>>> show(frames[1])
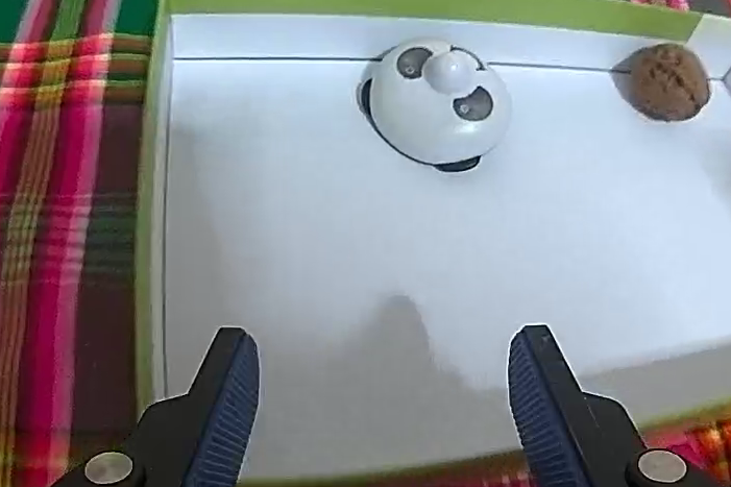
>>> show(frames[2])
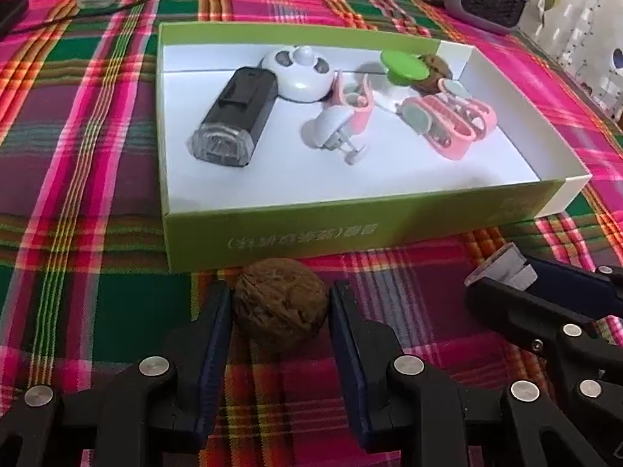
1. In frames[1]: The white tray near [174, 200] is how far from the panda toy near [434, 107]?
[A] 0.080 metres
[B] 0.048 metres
A
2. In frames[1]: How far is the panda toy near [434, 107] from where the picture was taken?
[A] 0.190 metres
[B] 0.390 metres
A
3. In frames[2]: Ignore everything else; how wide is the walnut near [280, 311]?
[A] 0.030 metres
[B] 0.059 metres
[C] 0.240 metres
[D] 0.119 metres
A
